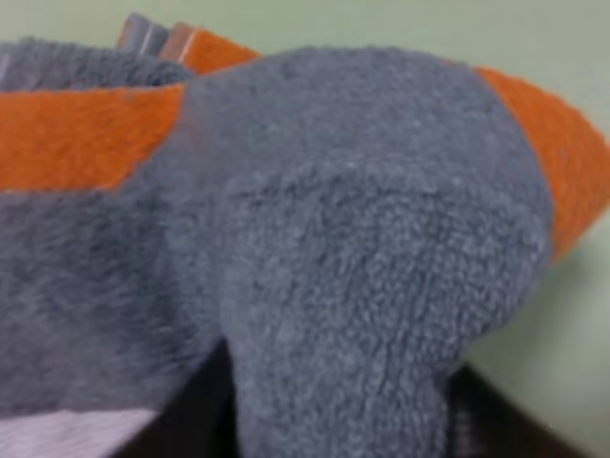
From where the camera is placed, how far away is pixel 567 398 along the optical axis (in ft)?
0.549

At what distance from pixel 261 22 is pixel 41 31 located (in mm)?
60

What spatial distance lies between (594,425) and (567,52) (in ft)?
0.375

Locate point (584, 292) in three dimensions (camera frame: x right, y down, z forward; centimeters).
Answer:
(8.3, 1.9, 17.5)

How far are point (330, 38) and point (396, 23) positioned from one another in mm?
21

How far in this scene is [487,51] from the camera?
0.605 ft

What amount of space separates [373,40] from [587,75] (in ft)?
0.233

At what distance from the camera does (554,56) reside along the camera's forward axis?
0.188 m

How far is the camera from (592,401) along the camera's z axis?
16.9 centimetres

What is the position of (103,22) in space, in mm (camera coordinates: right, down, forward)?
(-56, -57, 161)

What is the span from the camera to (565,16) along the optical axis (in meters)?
0.190

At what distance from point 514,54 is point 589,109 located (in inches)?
1.17

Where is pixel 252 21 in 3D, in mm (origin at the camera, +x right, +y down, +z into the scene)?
(-16, -60, 170)

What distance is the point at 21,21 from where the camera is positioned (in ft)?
0.509

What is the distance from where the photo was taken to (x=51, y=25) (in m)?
0.158

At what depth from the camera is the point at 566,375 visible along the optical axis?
0.168m

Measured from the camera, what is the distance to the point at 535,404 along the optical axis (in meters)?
0.166
